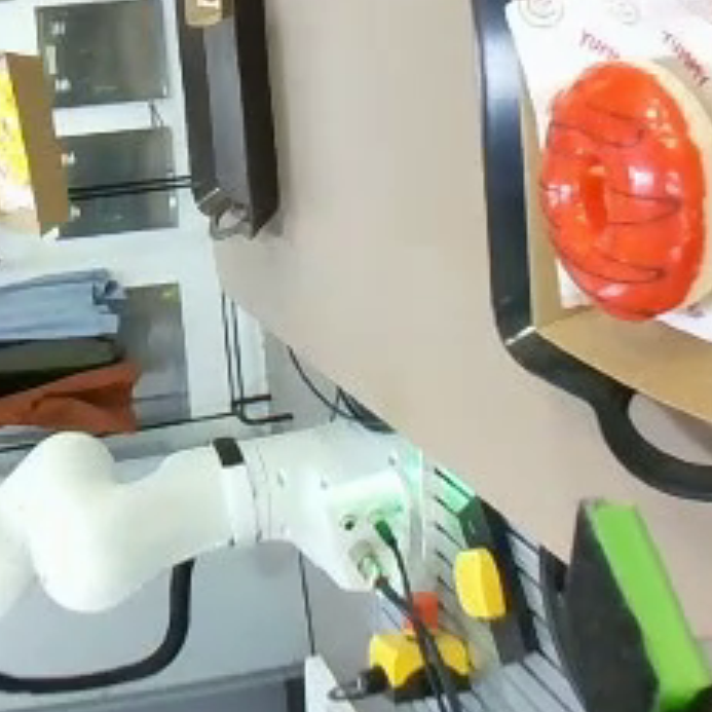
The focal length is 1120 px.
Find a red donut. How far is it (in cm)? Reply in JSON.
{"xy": [633, 152], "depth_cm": 35.0}
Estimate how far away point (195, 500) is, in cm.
110.7
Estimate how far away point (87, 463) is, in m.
1.122
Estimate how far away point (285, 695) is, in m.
5.516
